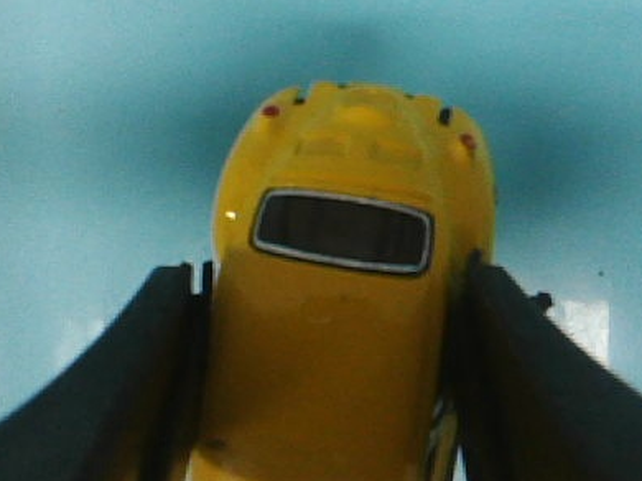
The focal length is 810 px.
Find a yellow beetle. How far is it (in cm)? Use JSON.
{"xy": [354, 205], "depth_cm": 11.4}
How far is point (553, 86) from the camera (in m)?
0.194
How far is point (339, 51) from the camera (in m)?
0.197
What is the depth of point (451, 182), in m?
0.127
